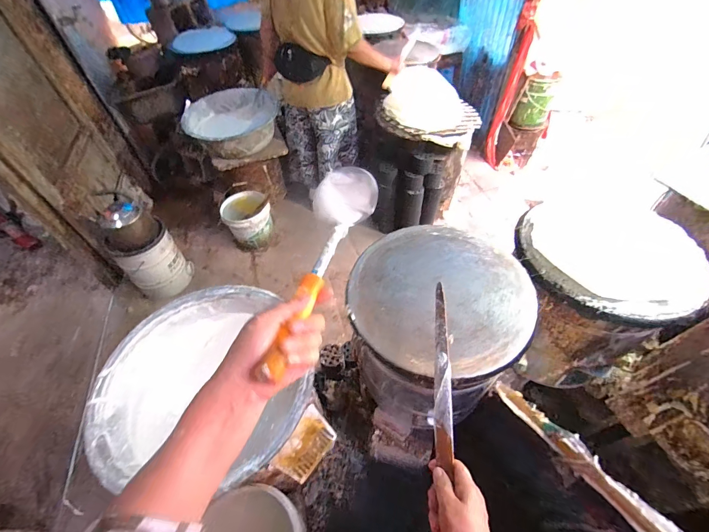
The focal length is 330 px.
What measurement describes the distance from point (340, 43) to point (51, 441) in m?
2.125

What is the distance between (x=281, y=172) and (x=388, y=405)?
1603mm

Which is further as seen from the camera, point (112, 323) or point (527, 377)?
point (112, 323)

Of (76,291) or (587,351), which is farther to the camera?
(76,291)

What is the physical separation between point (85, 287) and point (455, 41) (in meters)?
2.791

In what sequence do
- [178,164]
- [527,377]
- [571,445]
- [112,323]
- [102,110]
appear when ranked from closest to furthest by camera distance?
1. [571,445]
2. [527,377]
3. [112,323]
4. [102,110]
5. [178,164]

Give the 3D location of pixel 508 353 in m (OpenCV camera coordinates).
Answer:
(0.281, 0.161, 0.600)

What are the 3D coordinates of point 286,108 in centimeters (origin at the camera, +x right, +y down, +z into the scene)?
(-35.7, -82.6, 172.1)

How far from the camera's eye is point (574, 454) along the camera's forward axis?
558mm

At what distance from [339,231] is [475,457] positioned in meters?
1.443

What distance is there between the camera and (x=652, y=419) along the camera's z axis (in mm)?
854

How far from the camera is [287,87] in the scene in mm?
1616

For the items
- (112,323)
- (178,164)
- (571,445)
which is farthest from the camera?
(178,164)

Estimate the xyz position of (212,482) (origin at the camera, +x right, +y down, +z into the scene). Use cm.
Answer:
(-13.5, 20.5, 31.2)

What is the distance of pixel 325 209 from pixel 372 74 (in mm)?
2017

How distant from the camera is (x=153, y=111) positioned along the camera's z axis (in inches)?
84.76

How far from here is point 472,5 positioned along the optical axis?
2.187 meters

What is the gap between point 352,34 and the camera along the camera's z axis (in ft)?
4.536

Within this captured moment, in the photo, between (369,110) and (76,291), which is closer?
(76,291)

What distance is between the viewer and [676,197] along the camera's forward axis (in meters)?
0.964

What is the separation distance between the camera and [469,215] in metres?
2.131

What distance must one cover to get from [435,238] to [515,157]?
7.252 feet

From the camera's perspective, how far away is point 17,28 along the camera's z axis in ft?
4.959
